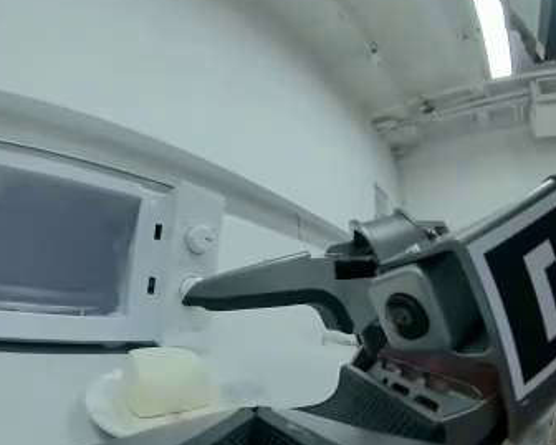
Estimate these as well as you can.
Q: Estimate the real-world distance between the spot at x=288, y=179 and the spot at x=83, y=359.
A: roughly 144.7 cm
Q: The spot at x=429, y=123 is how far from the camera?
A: roughly 286.3 cm
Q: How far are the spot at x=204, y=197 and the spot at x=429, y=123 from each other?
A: roughly 336.6 cm
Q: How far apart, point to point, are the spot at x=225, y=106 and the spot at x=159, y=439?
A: roughly 143.7 cm
